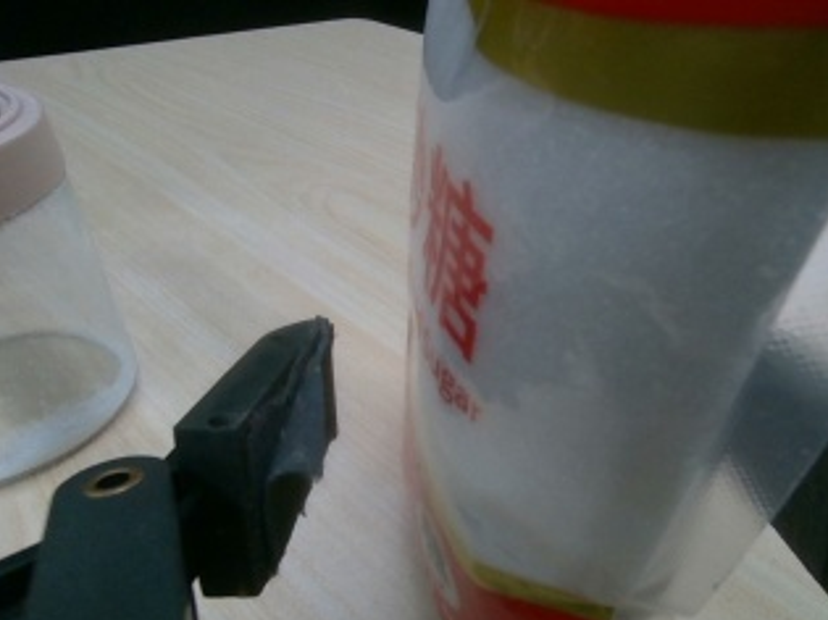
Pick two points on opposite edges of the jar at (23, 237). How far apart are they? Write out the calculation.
True size ≈ 10.9 cm
Opposite edges: (23, 95), (23, 476)
Apparent size = 476 - 95 = 381 px
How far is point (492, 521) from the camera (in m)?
0.085
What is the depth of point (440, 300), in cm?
7.7
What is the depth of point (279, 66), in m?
0.522
